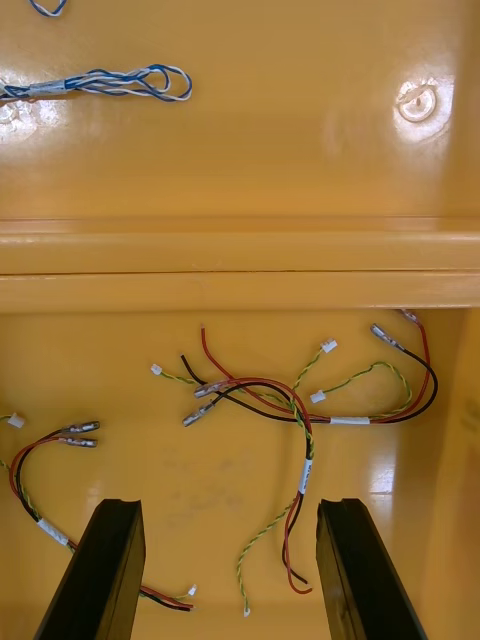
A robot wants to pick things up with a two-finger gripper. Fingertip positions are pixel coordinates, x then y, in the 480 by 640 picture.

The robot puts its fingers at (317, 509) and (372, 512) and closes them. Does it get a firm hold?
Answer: No

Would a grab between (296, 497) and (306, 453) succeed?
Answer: No

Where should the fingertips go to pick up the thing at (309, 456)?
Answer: [[281, 459], [328, 457]]

